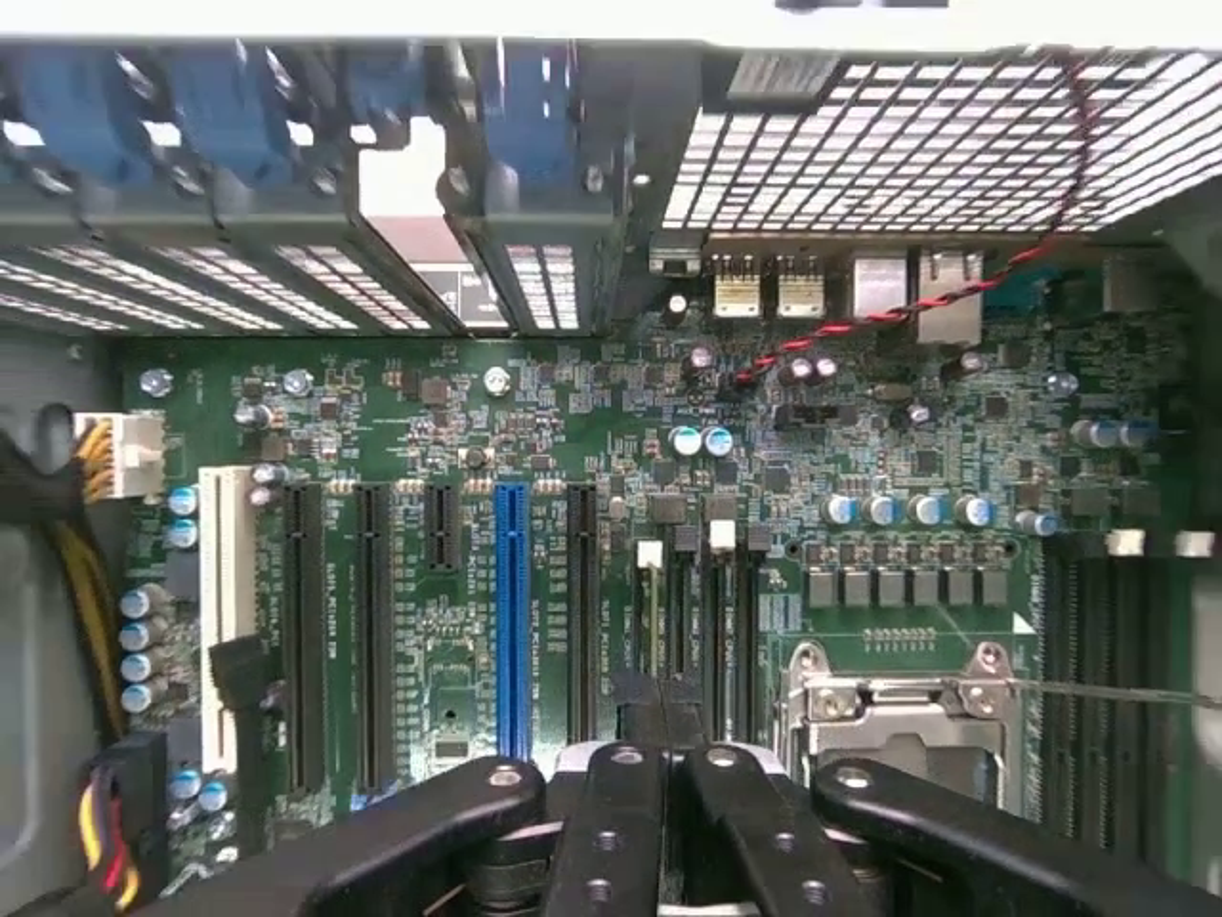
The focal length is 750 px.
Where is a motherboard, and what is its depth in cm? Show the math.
Position in the image: (461, 533)
Edges: (124, 612), (1045, 569)
Size in the image = sqrt((1045 - 124)^2 + (612 - 569)^2) = 922 px
True size ≈ 27.2 cm
Distance from the camera = focal length * true size / size in the image = 750 * 27.2 / 922 = 22.1 cm
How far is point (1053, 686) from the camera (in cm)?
20.6
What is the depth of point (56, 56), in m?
0.09
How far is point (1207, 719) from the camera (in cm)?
22.7
